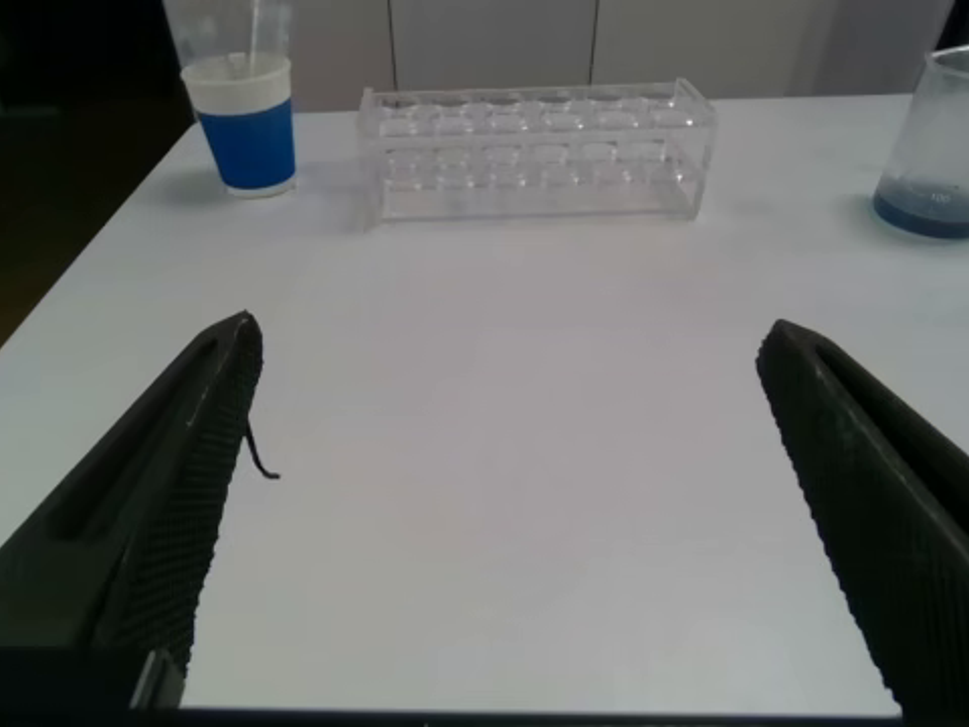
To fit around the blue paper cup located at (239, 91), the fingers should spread 63 mm.
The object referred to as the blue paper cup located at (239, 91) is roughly 101 mm long.
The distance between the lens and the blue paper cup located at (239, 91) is 451 mm.
